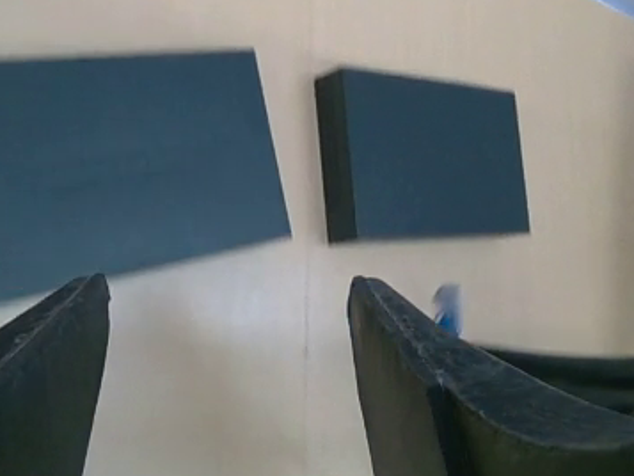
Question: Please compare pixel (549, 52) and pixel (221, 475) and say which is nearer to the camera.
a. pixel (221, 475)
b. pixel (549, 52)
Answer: a

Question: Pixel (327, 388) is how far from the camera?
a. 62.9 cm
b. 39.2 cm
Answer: b

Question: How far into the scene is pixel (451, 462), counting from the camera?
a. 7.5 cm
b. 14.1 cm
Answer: a

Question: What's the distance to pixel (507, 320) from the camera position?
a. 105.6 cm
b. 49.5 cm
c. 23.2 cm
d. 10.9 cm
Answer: b

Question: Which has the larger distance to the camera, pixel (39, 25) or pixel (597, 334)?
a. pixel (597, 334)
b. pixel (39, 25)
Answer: a

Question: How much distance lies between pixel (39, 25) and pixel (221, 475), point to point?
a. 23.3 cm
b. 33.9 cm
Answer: a

